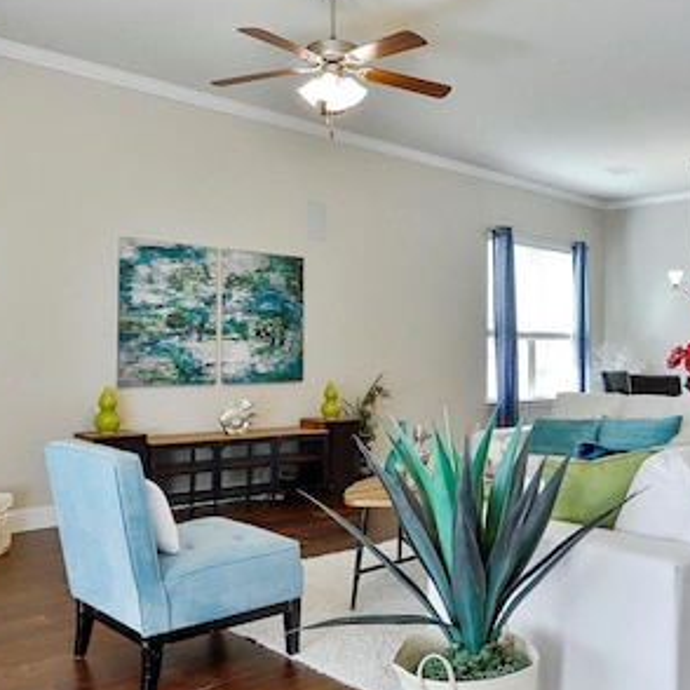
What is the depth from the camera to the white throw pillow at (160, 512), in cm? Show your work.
Edges: (156, 483), (168, 555)
Actual span parallel to the image plane ~ 25.4 cm
Apparent span = sqrt((168 - 156)**2 + (555 - 483)**2) = 73 px
Focal length ~ 810 px
Depth = focal length * actual span / apparent span = 810 * 25.4 / 73 = 281.8 cm
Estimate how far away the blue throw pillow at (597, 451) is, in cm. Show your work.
Edges: (574, 452), (623, 452)
Actual span parallel to the image plane ~ 22.4 cm
Apparent span = 623 - 574 = 49 px
Depth = focal length * actual span / apparent span = 810 * 22.4 / 49 = 370.3 cm
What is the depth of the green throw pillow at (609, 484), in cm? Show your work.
Edges: (552, 519), (654, 453)
Actual span parallel to the image plane ~ 37.5 cm
Apparent span = sqrt((654 - 552)**2 + (519 - 453)**2) = 121 px
Depth = focal length * actual span / apparent span = 810 * 37.5 / 121 = 251.0 cm
